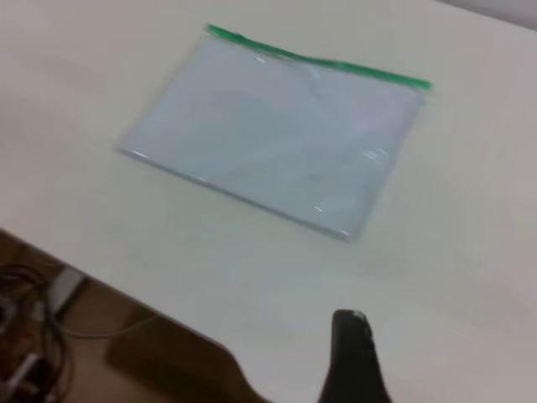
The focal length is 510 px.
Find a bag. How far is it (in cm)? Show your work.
Position in the image: (268, 135)
Endpoints: (172, 77), (391, 163)
Size in the image = sqrt((391 - 172)^2 + (163 - 77)^2) = 235 px
Actual size: about 30.5 cm
Depth = focal length * actual size / size in the image = 510 * 30.5 / 235 = 66.2 cm
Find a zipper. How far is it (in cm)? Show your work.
Position in the image: (322, 62)
Endpoints: (207, 31), (428, 88)
Size in the image = sqrt((428 - 207)^2 + (88 - 31)^2) = 228 px
Actual size: about 30.8 cm
Depth = focal length * actual size / size in the image = 510 * 30.8 / 228 = 68.9 cm
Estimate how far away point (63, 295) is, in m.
1.42
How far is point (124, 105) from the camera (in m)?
0.66
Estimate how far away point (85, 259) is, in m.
0.56
